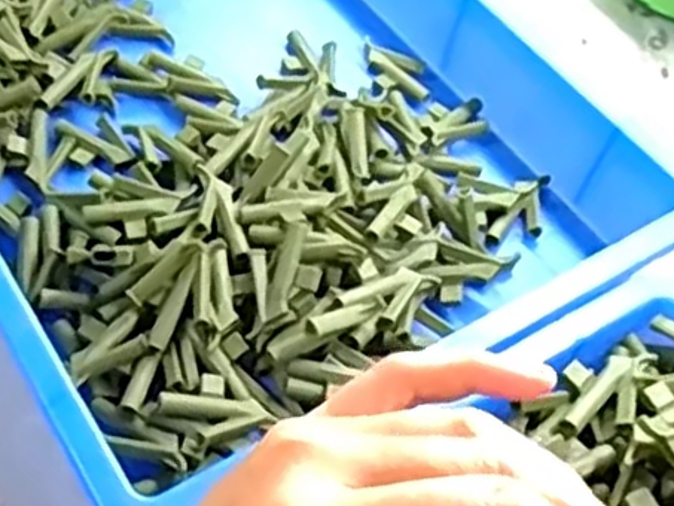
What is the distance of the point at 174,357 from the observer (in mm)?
503

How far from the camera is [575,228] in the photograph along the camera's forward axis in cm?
63.0

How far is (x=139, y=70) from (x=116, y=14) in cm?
4.9

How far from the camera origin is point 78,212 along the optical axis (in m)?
0.542

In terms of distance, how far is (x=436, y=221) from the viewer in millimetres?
590

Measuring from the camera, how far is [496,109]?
66.1 cm

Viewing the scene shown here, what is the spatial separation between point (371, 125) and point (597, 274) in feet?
0.567

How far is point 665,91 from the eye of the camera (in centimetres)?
72.0

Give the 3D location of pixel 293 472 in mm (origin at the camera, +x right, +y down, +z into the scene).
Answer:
(-10, 52, 230)

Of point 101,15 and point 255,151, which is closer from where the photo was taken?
point 255,151

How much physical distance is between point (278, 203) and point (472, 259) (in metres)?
0.118

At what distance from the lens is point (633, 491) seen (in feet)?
1.485

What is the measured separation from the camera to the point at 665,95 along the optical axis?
716 mm

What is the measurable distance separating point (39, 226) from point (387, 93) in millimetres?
253

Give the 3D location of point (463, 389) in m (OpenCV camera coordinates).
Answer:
(0.035, 0.039, 0.278)

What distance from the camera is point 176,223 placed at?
546mm

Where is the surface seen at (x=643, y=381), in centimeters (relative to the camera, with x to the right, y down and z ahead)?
(14.7, 6.2, 48.2)
